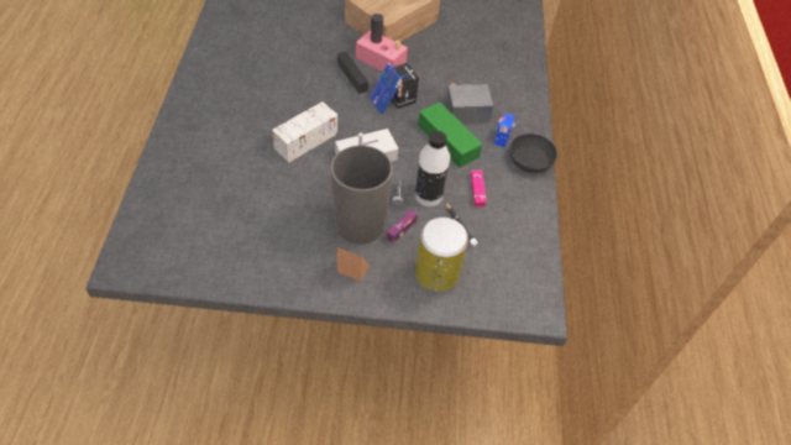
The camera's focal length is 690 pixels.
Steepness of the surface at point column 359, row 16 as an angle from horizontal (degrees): 89°
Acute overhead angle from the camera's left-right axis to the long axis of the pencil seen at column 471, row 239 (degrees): 63°
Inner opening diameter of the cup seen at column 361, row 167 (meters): 0.091 metres
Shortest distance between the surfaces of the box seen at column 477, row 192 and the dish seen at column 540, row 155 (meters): 0.064 metres
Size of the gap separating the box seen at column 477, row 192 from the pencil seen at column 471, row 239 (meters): 0.040 metres
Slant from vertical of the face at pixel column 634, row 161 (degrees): 0°
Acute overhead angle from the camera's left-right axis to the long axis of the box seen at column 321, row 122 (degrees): 43°
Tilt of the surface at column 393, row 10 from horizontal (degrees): 0°
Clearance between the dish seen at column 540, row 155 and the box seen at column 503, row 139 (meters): 0.011 metres
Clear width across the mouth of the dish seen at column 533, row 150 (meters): 0.087 metres
